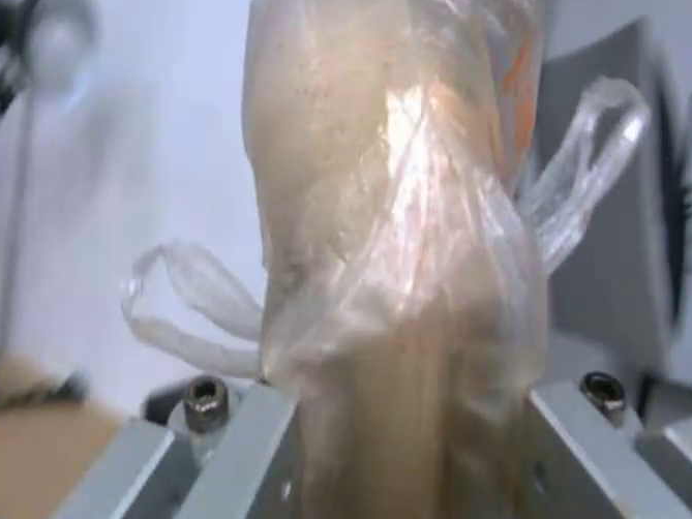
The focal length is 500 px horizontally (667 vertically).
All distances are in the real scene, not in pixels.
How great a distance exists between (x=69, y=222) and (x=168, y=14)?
12.32 inches

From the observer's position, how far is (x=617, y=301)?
4.808 ft

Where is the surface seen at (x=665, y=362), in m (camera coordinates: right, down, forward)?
(0.834, 0.203, 1.364)

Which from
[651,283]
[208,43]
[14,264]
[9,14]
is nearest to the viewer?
[9,14]

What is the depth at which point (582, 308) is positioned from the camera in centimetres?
160.8

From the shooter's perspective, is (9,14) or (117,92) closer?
(9,14)

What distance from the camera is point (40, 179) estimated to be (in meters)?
0.855

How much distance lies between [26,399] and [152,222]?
10.84 inches

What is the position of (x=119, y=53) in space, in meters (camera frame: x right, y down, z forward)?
(-0.363, -0.247, 0.791)

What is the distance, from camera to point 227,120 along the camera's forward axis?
2.366 ft

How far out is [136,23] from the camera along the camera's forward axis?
77.9 cm

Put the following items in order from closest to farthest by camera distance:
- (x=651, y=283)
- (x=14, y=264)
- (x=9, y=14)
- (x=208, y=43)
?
(x=9, y=14) → (x=208, y=43) → (x=14, y=264) → (x=651, y=283)

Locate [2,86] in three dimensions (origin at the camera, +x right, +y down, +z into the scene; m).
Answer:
(-0.461, -0.174, 0.655)

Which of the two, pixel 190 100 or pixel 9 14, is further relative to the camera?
pixel 190 100

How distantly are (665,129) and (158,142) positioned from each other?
132.6cm

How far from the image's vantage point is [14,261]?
2.904ft

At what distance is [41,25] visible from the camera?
0.596m

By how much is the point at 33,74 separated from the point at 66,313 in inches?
13.58

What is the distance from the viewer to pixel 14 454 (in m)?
0.617

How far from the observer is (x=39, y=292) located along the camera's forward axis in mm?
862

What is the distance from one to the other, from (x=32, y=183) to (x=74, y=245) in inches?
5.22

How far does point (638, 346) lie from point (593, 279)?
0.195m

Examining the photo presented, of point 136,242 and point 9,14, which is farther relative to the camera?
point 136,242
